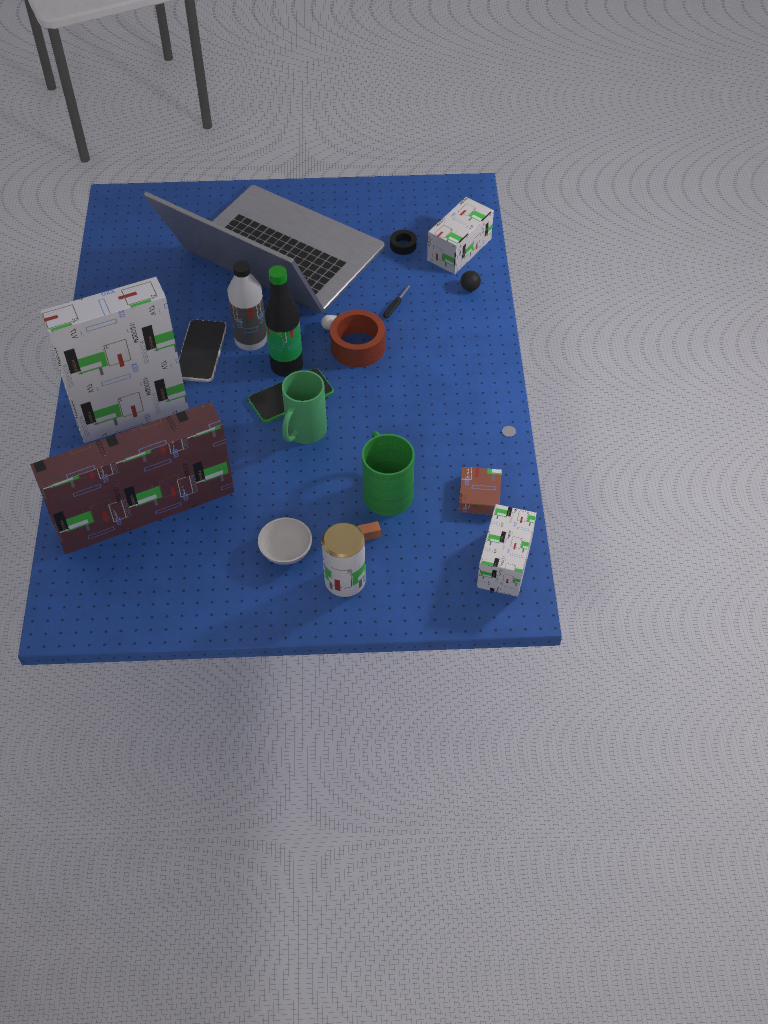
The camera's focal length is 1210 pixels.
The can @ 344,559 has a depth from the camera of 6.1ft.
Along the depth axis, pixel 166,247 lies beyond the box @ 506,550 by 1.7ft.
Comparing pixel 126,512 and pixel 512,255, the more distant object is pixel 512,255.
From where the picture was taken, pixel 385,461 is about 6.7ft away.
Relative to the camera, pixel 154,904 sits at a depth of 7.5ft.
